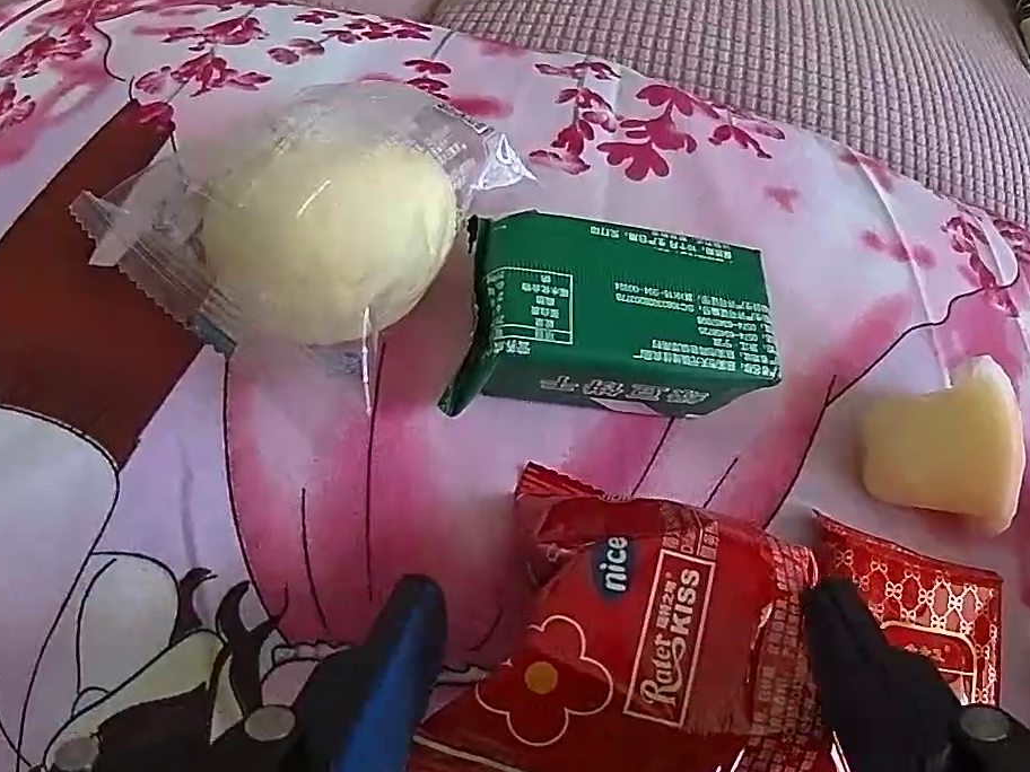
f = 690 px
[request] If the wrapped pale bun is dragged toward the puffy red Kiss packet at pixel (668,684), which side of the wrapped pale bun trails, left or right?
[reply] Left.
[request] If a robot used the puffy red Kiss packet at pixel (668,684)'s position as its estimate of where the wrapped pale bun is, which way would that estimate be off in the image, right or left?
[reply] Right.
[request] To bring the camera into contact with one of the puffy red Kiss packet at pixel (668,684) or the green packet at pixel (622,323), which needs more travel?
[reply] The green packet.
